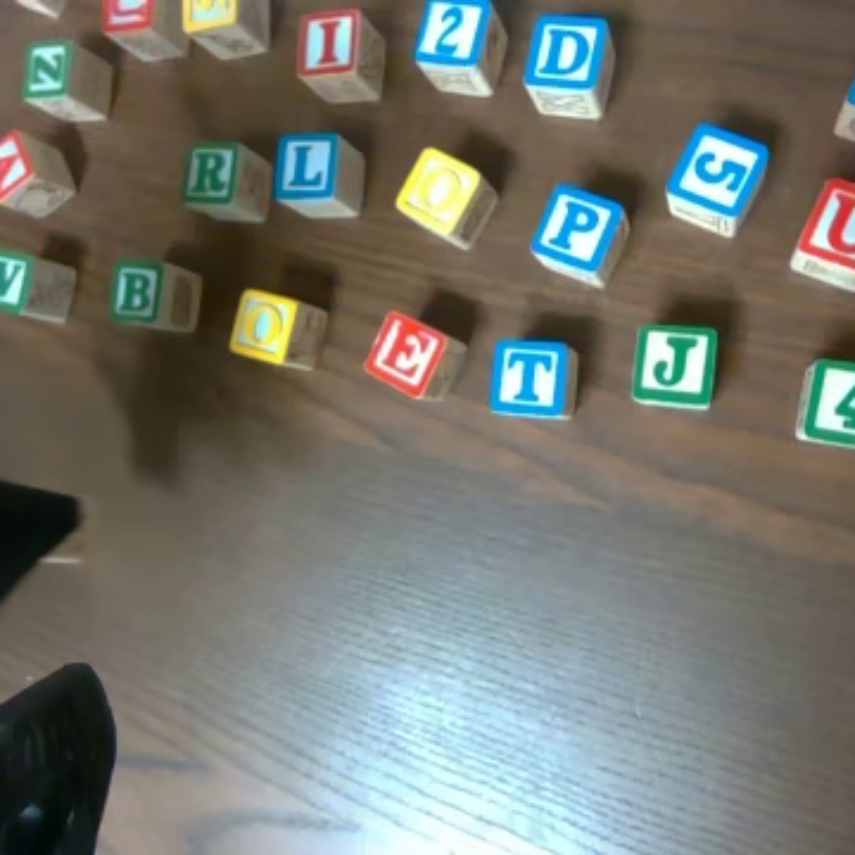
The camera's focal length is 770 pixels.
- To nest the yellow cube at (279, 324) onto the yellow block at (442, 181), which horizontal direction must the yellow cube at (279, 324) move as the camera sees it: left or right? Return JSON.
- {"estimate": "right"}
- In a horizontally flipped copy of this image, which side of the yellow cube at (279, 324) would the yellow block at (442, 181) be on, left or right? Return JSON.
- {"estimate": "left"}
